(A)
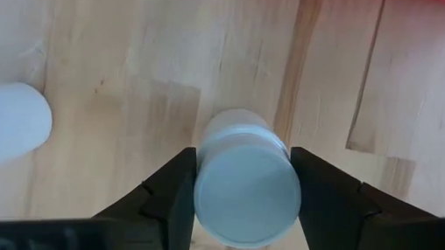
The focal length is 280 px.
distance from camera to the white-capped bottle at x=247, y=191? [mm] Looking through the camera, the white-capped bottle at x=247, y=191 is about 93mm away.
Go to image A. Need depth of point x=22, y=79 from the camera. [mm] Point x=22, y=79 is at a depth of 157mm.
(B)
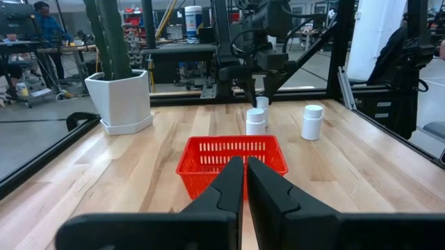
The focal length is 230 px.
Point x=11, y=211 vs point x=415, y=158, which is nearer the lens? Between point x=11, y=211 and point x=415, y=158, the one that comes first in depth is point x=11, y=211.
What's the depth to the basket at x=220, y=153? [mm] Looking through the camera, the basket at x=220, y=153 is about 402mm away.
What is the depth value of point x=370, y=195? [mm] The camera sees point x=370, y=195 at a depth of 341mm.
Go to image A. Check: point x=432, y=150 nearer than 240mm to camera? yes
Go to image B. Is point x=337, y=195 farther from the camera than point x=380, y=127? no
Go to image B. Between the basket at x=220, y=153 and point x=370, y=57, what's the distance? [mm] A straight line from the basket at x=220, y=153 to point x=370, y=57 would be 2891mm long.
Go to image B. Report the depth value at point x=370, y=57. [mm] From where the picture was taken, point x=370, y=57 is about 2584mm away.
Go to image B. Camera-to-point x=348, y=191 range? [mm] The camera sees point x=348, y=191 at a depth of 352mm.
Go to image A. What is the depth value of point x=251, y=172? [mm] Point x=251, y=172 sits 92mm from the camera.
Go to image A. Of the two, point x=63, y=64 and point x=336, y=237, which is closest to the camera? Of point x=63, y=64 and point x=336, y=237, the shallower in depth is point x=336, y=237.
